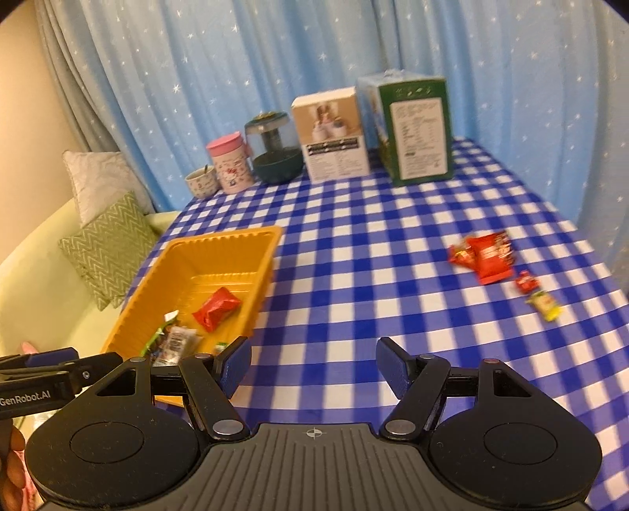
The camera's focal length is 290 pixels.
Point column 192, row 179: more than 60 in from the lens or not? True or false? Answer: false
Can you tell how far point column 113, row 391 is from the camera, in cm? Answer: approx. 6.7 cm
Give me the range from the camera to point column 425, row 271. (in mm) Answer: approx. 375 mm
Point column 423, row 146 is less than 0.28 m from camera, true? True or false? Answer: false
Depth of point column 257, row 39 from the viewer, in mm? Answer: approx. 679 mm
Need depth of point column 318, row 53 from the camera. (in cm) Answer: approx. 71.4 cm
